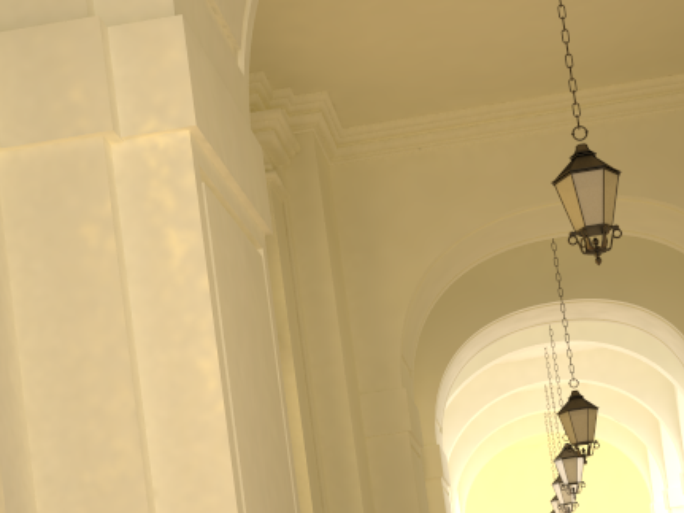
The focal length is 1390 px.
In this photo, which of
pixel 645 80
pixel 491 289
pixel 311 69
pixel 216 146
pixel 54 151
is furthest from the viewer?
pixel 491 289

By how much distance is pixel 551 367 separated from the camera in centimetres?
2706

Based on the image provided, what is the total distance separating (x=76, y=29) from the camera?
539 centimetres

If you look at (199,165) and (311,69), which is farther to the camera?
(311,69)

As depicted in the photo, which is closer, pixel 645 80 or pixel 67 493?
pixel 67 493

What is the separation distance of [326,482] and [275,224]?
232 centimetres

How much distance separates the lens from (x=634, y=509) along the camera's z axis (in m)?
38.8

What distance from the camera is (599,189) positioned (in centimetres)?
1002

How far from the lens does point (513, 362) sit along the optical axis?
27.2m

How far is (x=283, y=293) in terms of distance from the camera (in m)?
12.2

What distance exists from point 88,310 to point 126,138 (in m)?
0.67

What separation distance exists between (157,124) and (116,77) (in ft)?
0.79

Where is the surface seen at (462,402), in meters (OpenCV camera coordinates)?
(2.35, 2.82, 27.14)

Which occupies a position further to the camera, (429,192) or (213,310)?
(429,192)

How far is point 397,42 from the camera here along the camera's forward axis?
40.6 ft

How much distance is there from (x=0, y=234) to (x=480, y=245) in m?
9.78

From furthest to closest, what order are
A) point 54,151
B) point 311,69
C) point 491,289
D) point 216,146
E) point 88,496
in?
1. point 491,289
2. point 311,69
3. point 216,146
4. point 54,151
5. point 88,496

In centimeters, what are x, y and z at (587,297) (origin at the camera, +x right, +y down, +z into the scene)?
(320, 52, 1815)

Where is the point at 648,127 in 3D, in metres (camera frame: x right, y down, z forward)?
(3.01, -1.24, 13.94)

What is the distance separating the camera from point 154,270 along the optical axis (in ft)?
17.3

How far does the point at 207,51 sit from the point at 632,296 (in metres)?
12.9

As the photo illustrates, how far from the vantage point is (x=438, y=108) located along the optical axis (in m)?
14.0

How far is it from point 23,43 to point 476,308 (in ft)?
43.7
